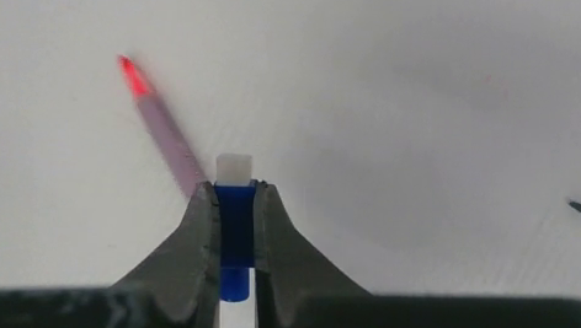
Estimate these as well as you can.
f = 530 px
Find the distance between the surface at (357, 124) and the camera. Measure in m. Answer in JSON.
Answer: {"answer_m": 0.226}
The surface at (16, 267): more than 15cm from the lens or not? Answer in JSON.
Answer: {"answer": true}
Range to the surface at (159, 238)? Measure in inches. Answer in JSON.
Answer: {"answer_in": 9.6}
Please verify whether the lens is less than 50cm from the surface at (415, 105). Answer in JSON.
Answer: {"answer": true}
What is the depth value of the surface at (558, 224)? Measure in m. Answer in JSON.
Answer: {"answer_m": 0.205}
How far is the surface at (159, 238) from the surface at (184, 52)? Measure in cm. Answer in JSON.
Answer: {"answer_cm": 8.9}
